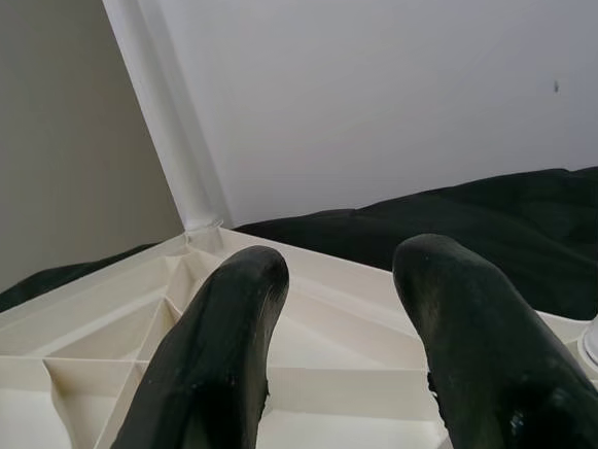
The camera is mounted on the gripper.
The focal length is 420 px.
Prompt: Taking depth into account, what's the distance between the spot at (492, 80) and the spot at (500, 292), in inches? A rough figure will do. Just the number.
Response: 18

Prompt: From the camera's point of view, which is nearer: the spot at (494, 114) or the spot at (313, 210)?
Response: spot at (494, 114)

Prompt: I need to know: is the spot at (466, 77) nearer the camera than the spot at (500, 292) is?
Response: Nope.

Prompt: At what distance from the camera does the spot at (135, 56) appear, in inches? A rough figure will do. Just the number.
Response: 19

